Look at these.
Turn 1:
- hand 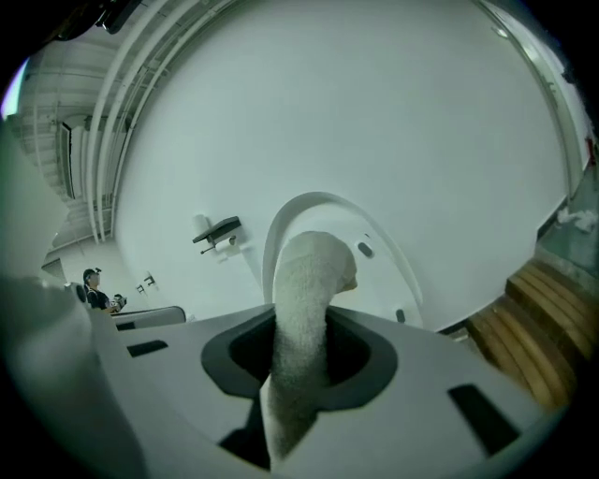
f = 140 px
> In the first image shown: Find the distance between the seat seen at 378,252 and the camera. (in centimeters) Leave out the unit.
34.8
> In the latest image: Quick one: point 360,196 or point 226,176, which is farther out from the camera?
point 226,176
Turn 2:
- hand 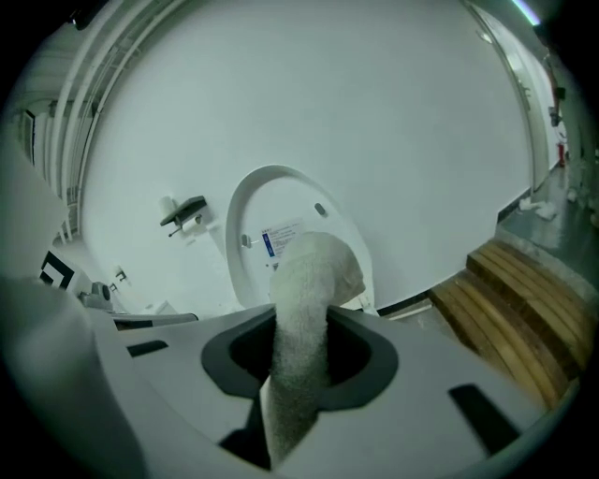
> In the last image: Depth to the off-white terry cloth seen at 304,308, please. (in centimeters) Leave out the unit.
7.6
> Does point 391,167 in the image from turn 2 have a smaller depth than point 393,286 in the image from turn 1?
no
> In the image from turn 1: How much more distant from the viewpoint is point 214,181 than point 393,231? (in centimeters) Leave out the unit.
14.0
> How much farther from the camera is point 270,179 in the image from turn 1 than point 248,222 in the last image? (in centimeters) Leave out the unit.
9.7
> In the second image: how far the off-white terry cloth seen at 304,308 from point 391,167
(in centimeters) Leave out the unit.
64.6
